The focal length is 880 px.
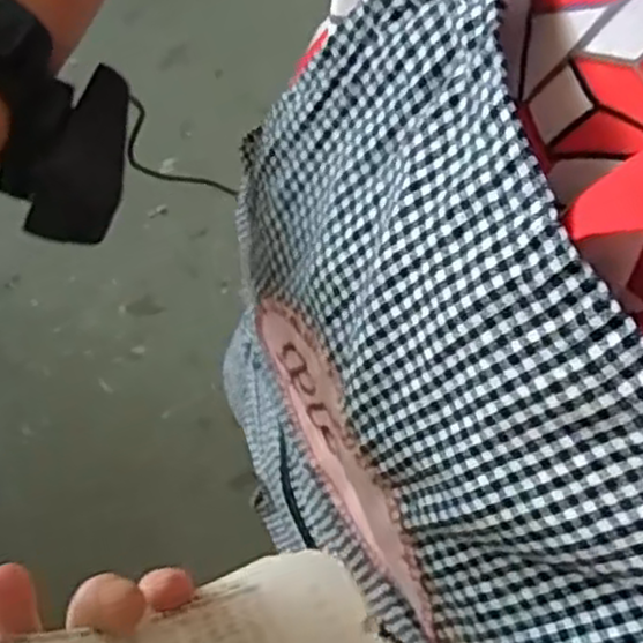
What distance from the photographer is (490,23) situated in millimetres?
193

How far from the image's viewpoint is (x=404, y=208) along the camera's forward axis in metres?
0.21

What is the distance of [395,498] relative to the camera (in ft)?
0.81

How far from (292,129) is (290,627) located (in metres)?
0.15

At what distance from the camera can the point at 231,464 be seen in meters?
1.28

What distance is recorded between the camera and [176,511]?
1247mm

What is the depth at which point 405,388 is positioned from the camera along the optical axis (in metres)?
0.23

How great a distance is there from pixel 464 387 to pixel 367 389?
0.03 meters

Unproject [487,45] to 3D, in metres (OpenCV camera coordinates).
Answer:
(0.036, -0.060, 0.192)

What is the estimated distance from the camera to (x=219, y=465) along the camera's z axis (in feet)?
4.22

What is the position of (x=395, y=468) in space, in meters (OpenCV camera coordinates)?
(0.018, 0.036, 0.239)

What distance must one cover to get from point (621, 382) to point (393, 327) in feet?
0.19

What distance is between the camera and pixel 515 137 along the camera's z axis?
0.609ft

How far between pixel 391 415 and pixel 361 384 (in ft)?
0.04

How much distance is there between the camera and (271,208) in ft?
0.92

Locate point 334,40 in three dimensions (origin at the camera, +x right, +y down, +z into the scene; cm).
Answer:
(0.3, -7.7, 23.5)
